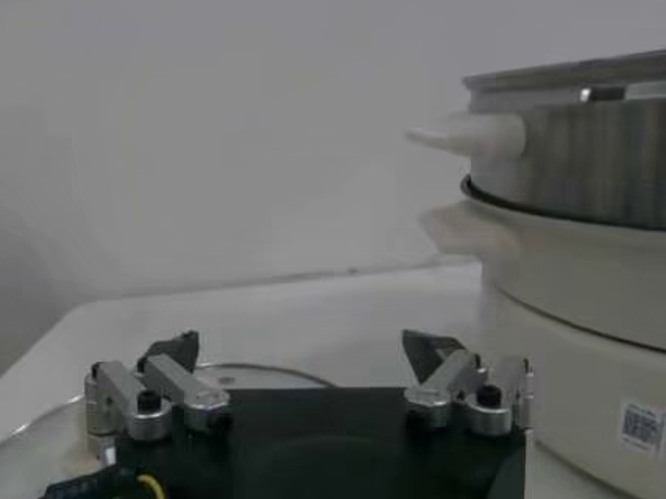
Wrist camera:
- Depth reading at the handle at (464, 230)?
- About 12.0 inches
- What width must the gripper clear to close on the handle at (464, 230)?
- About 1.1 inches
